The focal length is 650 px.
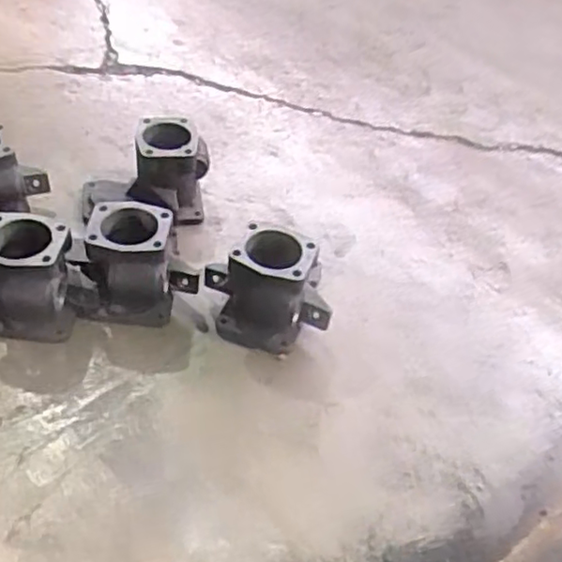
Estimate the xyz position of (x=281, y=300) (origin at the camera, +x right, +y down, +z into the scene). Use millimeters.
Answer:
(0, 24, 797)

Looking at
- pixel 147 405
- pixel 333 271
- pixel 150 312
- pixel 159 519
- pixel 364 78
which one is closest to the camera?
pixel 159 519

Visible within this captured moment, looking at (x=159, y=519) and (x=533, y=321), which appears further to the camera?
(x=533, y=321)

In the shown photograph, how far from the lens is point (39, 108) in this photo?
4.036 ft

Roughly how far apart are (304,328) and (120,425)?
0.268 metres

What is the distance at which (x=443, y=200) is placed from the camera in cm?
112.0

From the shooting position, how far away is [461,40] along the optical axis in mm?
1469

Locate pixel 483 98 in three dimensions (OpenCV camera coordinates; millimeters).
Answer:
(414, -371, 1330)

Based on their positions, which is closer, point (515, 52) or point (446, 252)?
point (446, 252)

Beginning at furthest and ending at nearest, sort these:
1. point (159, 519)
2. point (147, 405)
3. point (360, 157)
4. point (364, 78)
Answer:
point (364, 78), point (360, 157), point (147, 405), point (159, 519)

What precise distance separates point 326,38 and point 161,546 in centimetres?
115.9

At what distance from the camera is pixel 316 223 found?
1.055m

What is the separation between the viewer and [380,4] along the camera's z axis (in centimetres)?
159.4

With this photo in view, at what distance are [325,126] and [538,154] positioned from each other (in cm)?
40.6

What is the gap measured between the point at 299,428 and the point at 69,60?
952mm

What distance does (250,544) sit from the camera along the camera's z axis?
678 mm

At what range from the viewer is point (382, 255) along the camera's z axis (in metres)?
1.015

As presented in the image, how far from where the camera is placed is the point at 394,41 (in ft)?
4.771

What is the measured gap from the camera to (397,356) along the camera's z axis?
872 mm

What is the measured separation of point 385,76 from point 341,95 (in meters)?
0.119

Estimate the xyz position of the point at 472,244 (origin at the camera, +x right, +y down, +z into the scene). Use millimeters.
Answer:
(306, -58, 1039)

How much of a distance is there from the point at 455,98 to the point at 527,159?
21.1 cm

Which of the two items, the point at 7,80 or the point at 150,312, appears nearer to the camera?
the point at 150,312
